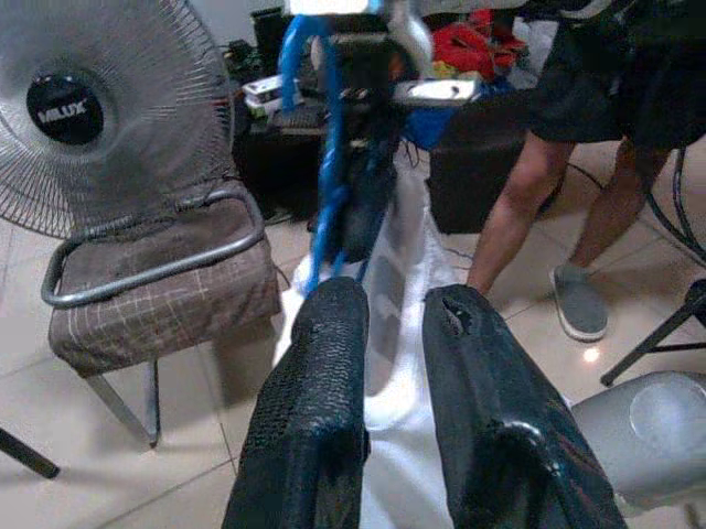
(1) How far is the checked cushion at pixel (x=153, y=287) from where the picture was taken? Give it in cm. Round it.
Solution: 82
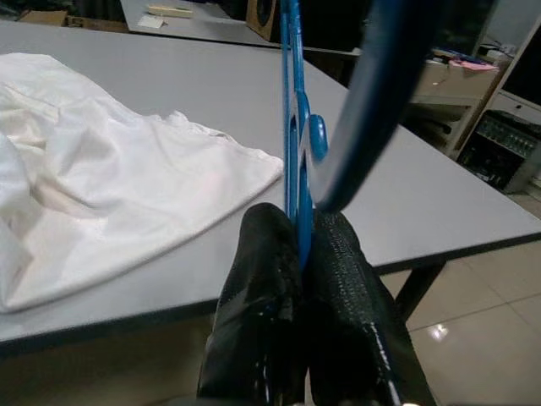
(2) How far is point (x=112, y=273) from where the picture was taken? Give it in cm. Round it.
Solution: 21
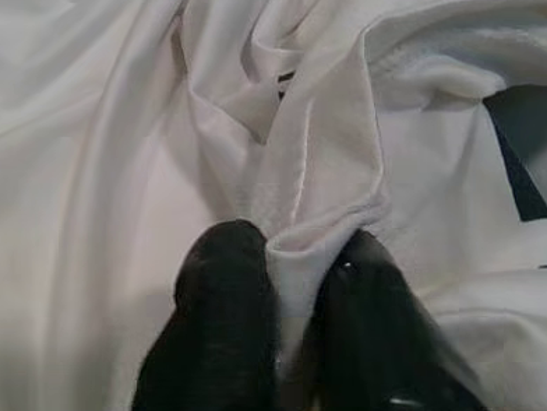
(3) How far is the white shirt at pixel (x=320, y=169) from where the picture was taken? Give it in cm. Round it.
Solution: 10
